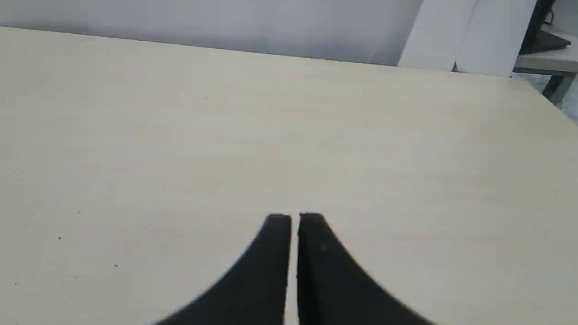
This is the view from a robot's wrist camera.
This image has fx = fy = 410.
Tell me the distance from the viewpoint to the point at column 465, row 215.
42.7 centimeters
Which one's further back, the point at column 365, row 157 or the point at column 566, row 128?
the point at column 566, row 128
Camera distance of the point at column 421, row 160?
50.0 centimeters
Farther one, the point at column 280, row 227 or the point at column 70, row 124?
the point at column 70, row 124
